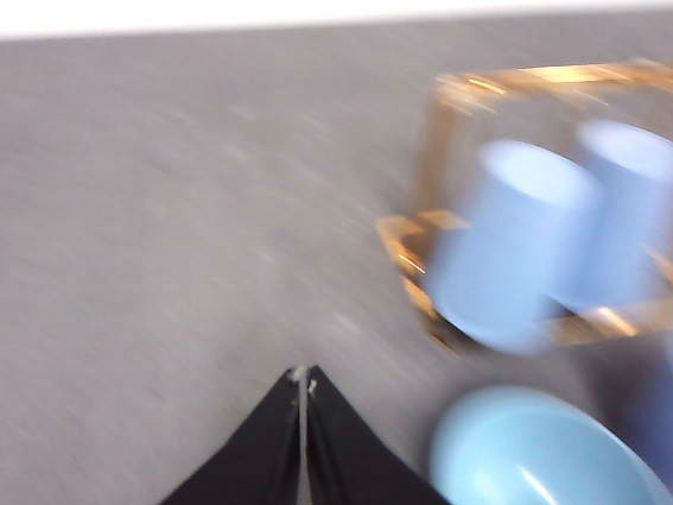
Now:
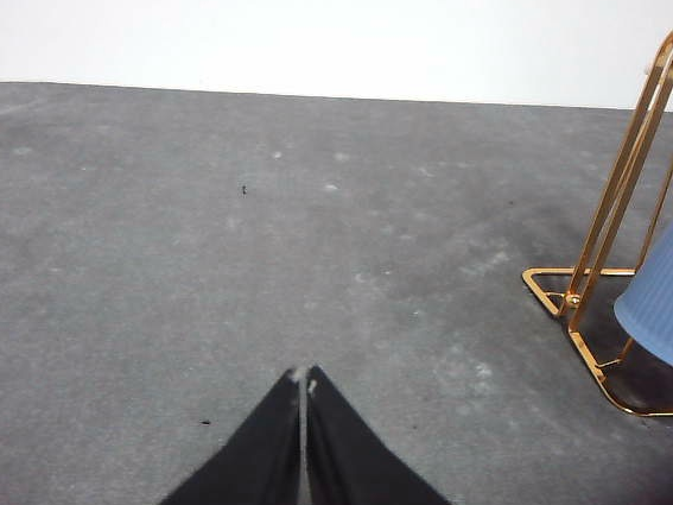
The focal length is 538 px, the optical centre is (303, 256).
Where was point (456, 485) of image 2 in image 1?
hidden
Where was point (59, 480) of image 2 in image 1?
[44, 455]
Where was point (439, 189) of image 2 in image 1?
[318, 141]
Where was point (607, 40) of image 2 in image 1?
out of view
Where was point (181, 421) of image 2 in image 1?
[120, 399]
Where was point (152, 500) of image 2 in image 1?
[109, 459]
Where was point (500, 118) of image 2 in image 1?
[381, 37]
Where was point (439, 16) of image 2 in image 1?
out of view
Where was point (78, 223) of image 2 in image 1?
[6, 226]
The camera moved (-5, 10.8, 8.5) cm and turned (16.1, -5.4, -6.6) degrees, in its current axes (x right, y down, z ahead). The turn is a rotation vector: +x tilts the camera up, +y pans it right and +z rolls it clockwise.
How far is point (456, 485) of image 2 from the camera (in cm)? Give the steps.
Same point in image 1: hidden, so can't triangulate
Depth by eye ≈ 23.8 cm
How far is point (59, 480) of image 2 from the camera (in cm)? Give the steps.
Same point in image 1: (44, 455)
Lens distortion: small
Without the rotation = (44, 455) rotated by (-16.1, 5.4, 6.6) degrees = (39, 603)
Shift in y = 603 − 480 = 123 px
Pixels from centre = 603 − 256 = 347 px
Depth = (focal length × move down − pixels from centre × move ahead) / shift = (538 × 10.8 − 347 × 8.5) / 123 = (5810.4 − 2949.5) / 123 = 2860.9 / 123 = 23.3 cm
